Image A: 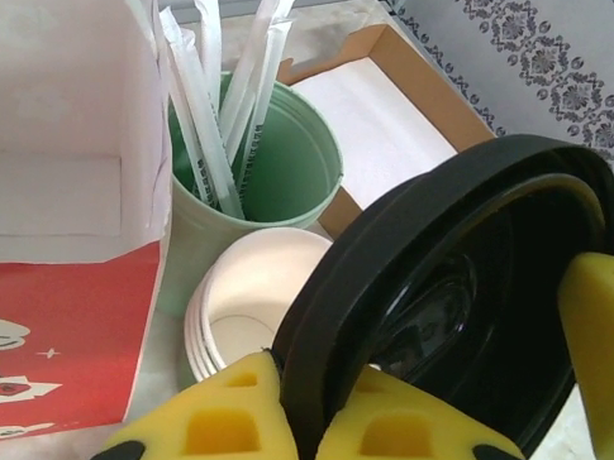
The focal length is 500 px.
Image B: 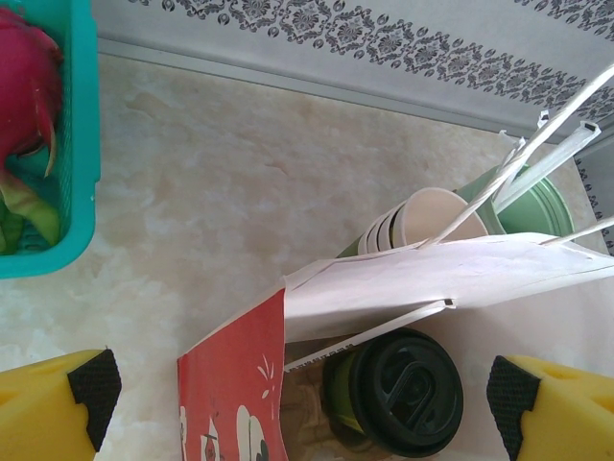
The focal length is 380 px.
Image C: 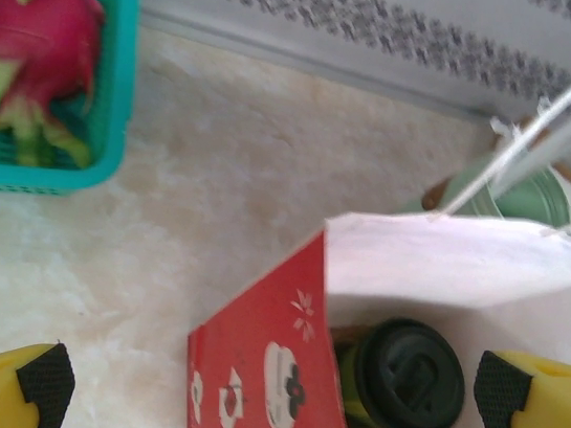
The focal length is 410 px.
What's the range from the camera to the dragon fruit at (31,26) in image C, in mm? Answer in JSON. {"answer_mm": 317}
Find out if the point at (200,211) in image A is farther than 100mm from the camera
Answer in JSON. {"answer": true}
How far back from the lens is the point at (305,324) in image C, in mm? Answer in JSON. {"answer_mm": 167}
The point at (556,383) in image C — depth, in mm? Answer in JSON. {"answer_mm": 75}
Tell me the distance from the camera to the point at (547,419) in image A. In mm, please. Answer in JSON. {"answer_mm": 124}
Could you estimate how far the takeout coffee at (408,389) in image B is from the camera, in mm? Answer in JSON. {"answer_mm": 264}
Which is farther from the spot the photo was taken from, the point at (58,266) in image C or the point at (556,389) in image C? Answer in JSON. {"answer": "point at (58,266) in image C"}
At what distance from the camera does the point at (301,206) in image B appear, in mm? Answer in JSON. {"answer_mm": 432}
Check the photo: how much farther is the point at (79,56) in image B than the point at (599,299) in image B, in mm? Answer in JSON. {"answer_mm": 62}
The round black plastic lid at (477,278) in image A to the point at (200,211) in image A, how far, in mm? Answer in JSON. {"answer_mm": 164}
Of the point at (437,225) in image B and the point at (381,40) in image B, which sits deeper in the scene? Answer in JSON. {"answer": "point at (381,40) in image B"}
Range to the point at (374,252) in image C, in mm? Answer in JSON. {"answer_mm": 224}
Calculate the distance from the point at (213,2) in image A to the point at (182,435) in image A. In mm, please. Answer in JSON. {"answer_mm": 241}
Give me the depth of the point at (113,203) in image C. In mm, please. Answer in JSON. {"answer_mm": 391}
